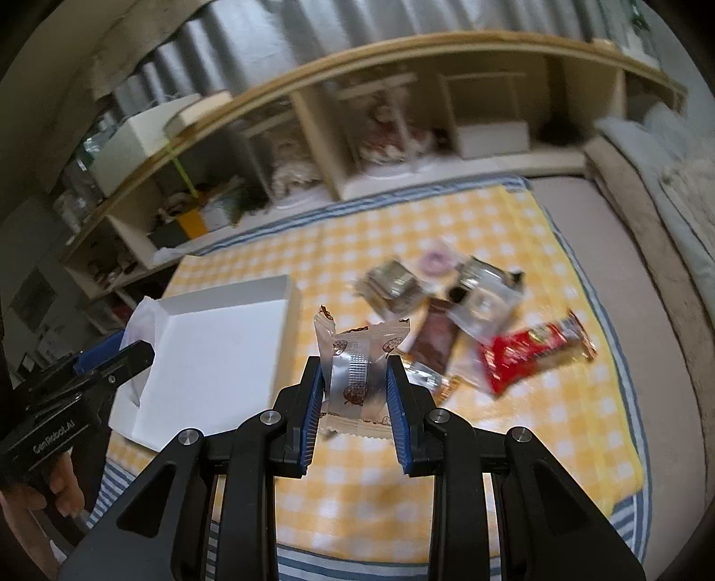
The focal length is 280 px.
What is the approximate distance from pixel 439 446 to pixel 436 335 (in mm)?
240

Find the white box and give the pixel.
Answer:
(210, 353)

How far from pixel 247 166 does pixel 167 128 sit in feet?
1.134

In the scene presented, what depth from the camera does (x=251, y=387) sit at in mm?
326

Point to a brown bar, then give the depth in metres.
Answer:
[436, 335], 0.295 metres

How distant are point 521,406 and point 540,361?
4.8 centimetres

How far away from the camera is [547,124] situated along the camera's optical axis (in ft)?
1.654

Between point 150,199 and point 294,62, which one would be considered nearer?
point 294,62

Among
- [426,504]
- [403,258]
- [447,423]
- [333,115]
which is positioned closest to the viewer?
[447,423]

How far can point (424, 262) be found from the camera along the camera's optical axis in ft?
1.202

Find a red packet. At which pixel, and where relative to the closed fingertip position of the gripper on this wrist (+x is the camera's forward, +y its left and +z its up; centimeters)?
(532,353), offset (9.0, -17.2, -2.1)

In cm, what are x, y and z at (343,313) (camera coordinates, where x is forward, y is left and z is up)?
(36.3, 1.0, -2.5)

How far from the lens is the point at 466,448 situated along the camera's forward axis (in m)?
0.059

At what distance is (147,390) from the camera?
0.367 m

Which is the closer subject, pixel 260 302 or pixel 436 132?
pixel 260 302

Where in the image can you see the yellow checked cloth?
(532, 424)

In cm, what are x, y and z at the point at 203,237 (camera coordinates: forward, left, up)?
(68.7, 41.5, 15.8)

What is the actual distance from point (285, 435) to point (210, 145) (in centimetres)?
90.6

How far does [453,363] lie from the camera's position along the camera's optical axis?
27.6cm

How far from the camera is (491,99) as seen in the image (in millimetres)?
429

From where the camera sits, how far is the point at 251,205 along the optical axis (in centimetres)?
68.7

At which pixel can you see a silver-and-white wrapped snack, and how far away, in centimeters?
(358, 371), 11.3 centimeters
